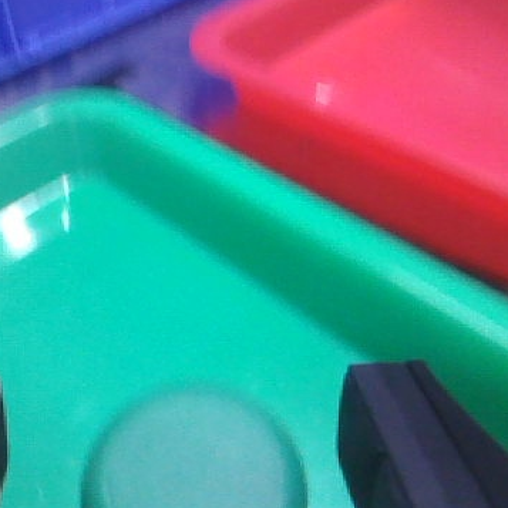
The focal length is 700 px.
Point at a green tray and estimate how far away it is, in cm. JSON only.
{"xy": [88, 251], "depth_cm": 27.2}
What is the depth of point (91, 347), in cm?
23.7
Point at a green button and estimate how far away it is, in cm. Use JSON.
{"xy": [192, 491], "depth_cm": 10.9}
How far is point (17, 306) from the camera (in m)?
0.254
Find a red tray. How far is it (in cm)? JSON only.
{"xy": [438, 76], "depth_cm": 35.0}
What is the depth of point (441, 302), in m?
0.195
